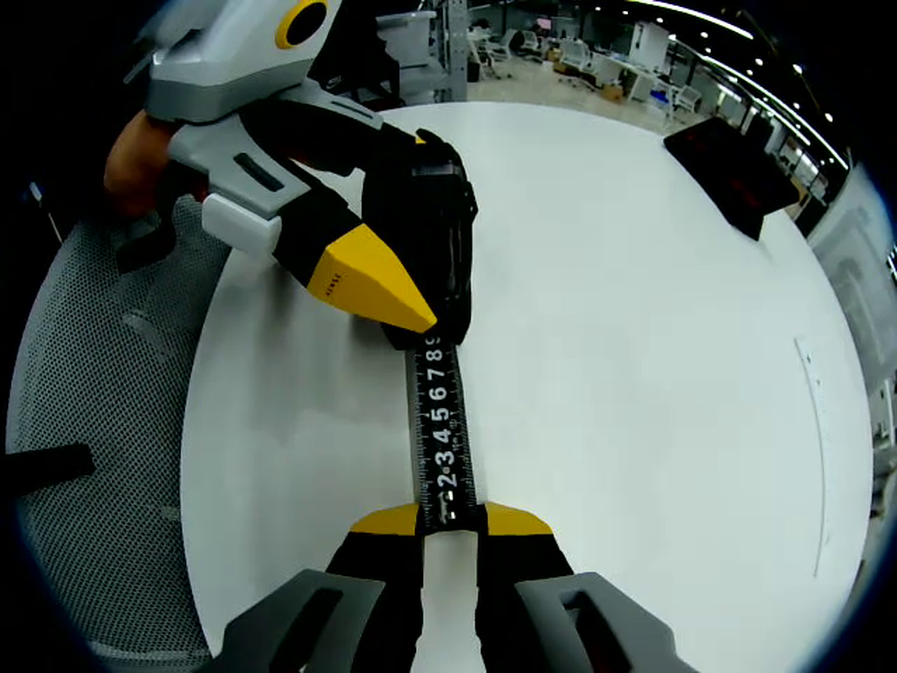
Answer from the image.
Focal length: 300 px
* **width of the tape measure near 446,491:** 2 centimetres
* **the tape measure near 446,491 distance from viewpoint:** 11 centimetres
